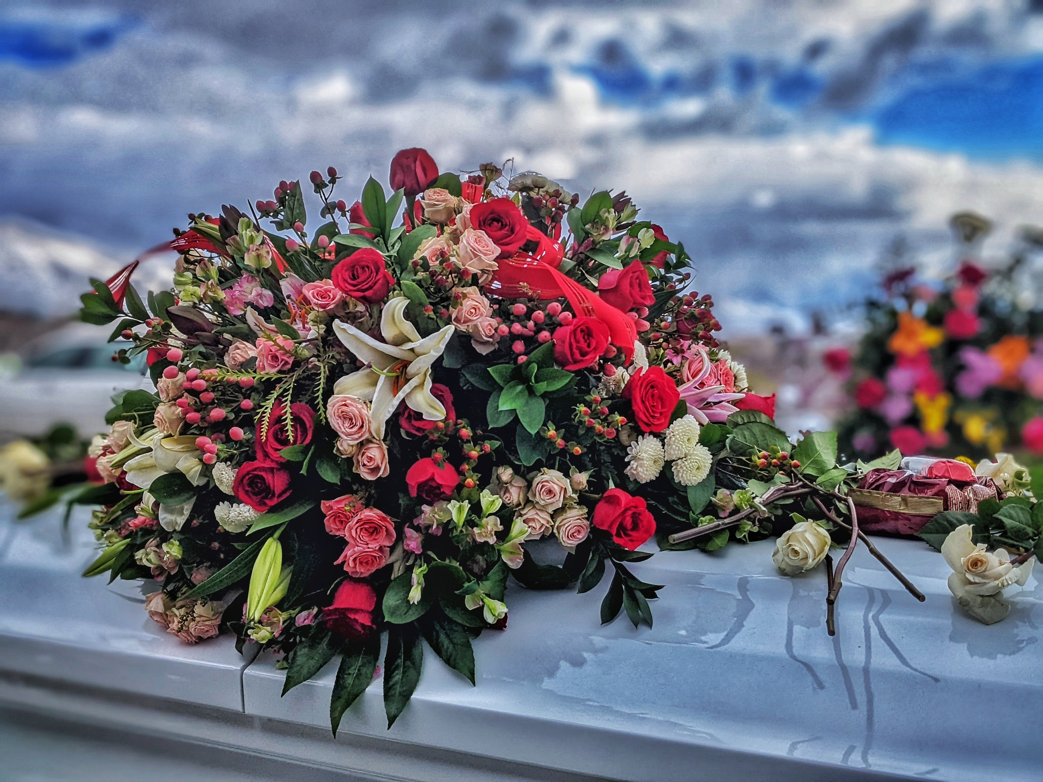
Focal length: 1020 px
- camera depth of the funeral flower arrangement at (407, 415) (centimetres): 93
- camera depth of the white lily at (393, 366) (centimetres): 93
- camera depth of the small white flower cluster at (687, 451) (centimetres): 102
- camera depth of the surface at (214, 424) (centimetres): 97
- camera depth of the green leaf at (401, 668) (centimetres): 93
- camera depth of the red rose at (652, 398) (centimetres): 99
